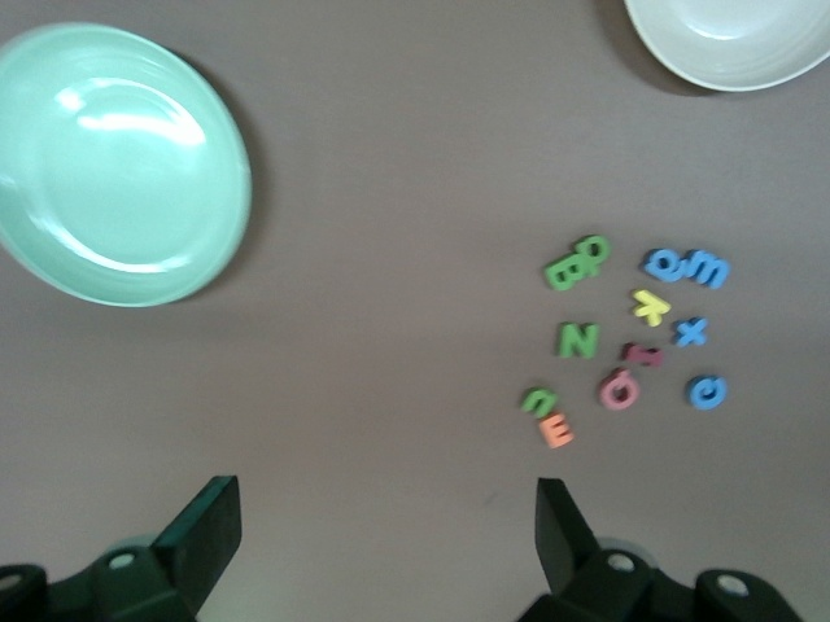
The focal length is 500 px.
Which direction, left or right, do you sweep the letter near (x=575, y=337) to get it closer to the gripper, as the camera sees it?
Left
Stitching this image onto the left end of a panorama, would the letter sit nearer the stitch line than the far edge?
Yes
